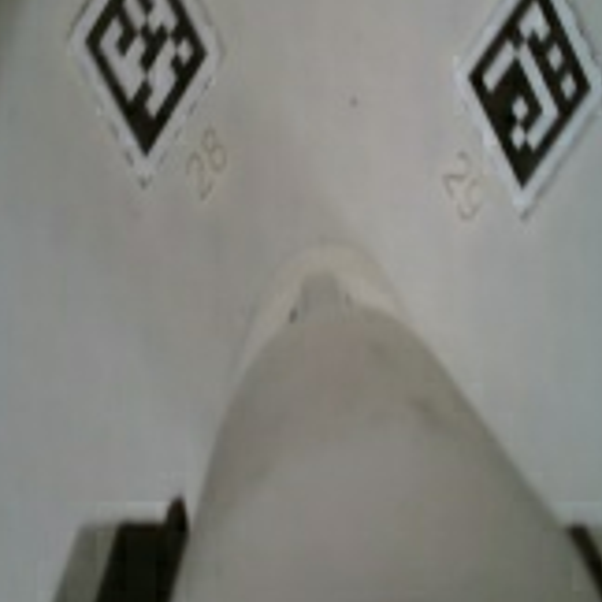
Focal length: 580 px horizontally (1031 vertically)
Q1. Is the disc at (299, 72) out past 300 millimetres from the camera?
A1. no

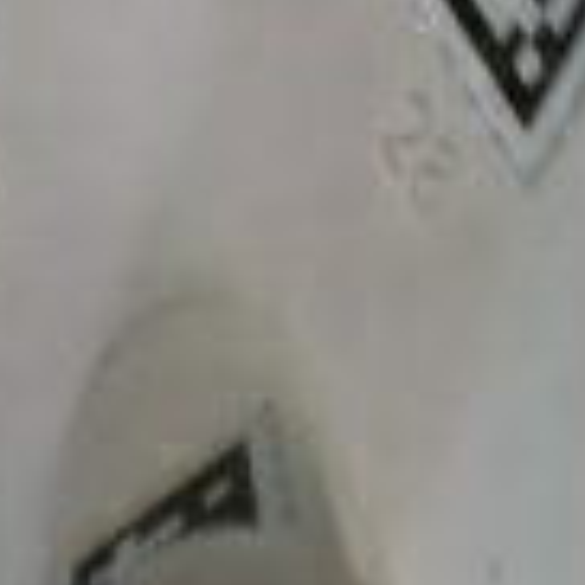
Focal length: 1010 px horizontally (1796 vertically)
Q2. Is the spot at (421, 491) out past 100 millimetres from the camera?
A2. yes

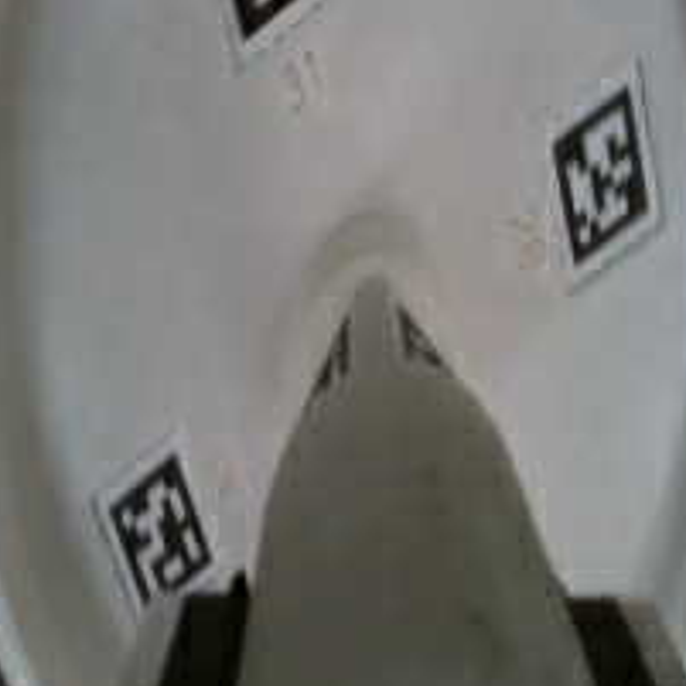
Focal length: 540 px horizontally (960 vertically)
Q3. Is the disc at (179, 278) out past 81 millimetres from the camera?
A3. yes

